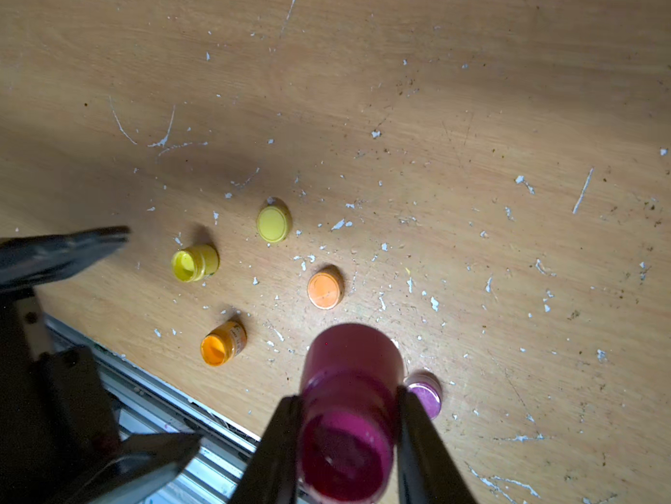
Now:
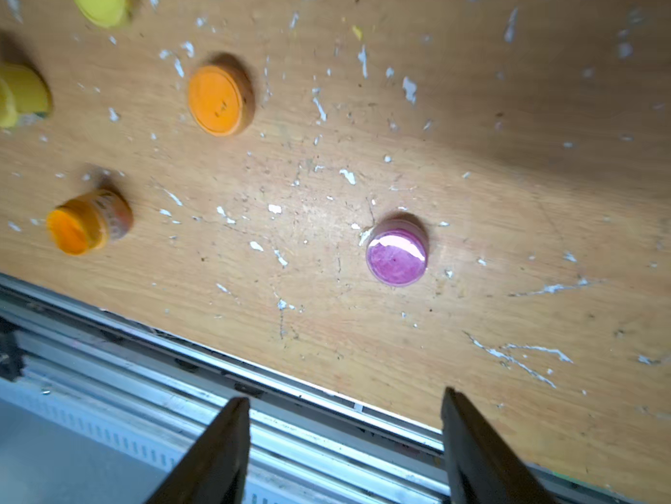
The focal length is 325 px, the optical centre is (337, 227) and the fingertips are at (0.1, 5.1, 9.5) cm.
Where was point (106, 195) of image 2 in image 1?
[236, 326]
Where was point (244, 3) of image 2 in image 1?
[348, 244]
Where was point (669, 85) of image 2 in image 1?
[571, 329]
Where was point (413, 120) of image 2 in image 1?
[435, 319]
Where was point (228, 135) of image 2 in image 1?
[327, 308]
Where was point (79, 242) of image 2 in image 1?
[216, 357]
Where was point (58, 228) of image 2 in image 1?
[205, 346]
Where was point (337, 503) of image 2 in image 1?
out of view
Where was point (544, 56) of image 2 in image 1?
[506, 302]
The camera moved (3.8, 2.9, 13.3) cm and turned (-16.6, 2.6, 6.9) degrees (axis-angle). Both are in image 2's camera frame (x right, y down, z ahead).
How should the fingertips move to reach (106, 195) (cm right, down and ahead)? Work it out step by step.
Match in image 1: (236, 326)
Lens distortion: small
Corrected for the turn = (236, 326) rotated by (16.6, -2.6, -6.9) degrees = (232, 242)
Shift in x = 232 - 106 = 126 px
Pixels from centre = 232 - 337 = -105 px
Depth = (focal length * move right - pixels from centre * move ahead) / shift = (325 * 3.8 - (-105) * 13.3) / 126 = (1235 - (-1396.5)) / 126 = 2631.5 / 126 = 20.9 cm
Right of the camera = (x - centre x) * depth / focal length = (106 - 337) * 20.9 / 325 = -14.9 cm
Down from the camera = (y - centre y) * depth / focal length = (195 - 227) * 20.9 / 325 = -2.1 cm
Offset = (right, down, depth) - fingertips = (-14.9, -2.1, 20.9) - (0.1, 5.1, 9.5) = (-15.0, -7.2, 11.4) cm
Between the fingers? no
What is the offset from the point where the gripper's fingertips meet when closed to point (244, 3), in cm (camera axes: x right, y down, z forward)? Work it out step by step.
Match in image 1: (348, 244)
Lens distortion: small, but non-square pixels can throw off triangulation
Depth by eye ~ 15.4 cm
Right of the camera ~ -4.5 cm
Down from the camera ~ -9.9 cm
Offset = (right, down, depth) - fingertips = (-4.5, -9.9, 15.4) - (0.1, 5.1, 9.5) = (-4.6, -15.0, 5.9) cm
Between the fingers? no
